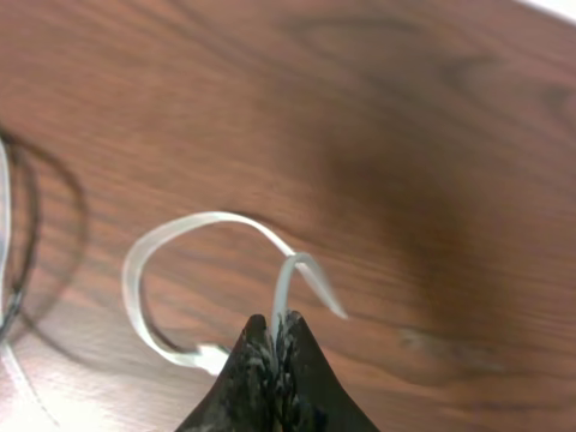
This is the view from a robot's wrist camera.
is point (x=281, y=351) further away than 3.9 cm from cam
yes
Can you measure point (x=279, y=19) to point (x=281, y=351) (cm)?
Looks like 29.3 cm.
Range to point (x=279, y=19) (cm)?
Approximately 30.6 cm.
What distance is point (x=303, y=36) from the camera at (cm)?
Approximately 30.8 cm.
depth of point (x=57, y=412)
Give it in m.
Close to 0.242 m.
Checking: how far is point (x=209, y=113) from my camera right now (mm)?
It's 286 mm away.
